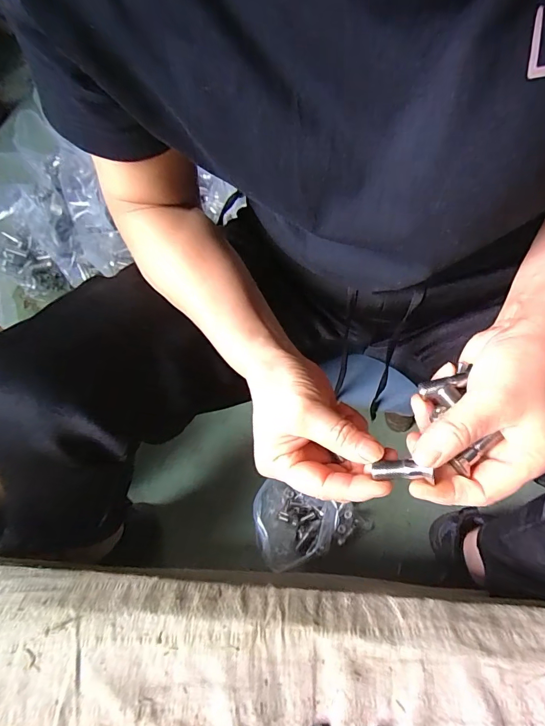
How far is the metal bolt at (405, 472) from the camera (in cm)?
22.7
